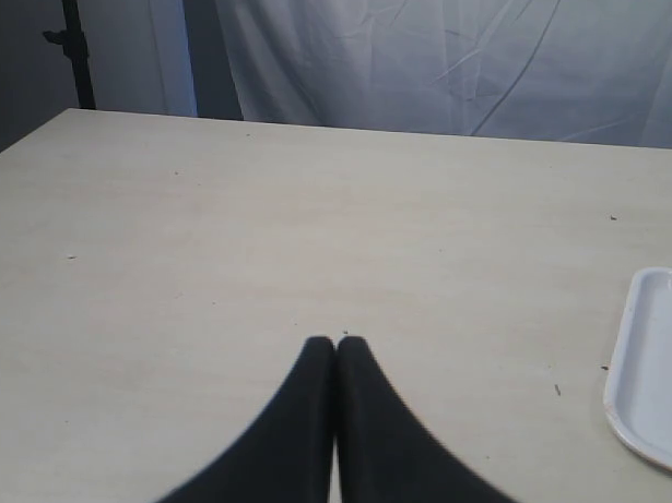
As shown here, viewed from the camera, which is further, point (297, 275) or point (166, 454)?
point (297, 275)

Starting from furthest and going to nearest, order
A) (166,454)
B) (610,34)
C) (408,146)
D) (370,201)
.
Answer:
(610,34) → (408,146) → (370,201) → (166,454)

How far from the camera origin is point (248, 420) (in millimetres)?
305

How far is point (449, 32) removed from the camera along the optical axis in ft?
2.35

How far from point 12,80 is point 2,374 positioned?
0.75 m

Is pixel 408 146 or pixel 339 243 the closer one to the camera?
pixel 339 243

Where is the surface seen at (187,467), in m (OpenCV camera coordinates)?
(-0.076, 0.110, 0.281)

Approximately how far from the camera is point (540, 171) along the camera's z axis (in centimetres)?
57.9

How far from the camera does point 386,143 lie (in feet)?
2.05

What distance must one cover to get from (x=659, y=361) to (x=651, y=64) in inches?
20.33

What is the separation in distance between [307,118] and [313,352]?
0.78m

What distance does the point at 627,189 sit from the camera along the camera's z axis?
1.819 ft

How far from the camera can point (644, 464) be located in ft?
0.96

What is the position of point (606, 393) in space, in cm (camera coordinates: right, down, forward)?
(15.7, 8.2, 32.0)

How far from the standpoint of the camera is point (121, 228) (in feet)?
1.48

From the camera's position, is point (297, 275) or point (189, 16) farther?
point (189, 16)

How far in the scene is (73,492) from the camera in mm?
267

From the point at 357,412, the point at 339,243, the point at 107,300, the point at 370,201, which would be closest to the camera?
the point at 357,412

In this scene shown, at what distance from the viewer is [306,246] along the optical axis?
0.44m

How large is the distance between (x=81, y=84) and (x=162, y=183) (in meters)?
0.28

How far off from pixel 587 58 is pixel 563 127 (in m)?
0.10

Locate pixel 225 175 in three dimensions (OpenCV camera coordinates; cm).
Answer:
(-11.1, -7.7, 53.8)

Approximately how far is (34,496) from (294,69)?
675mm
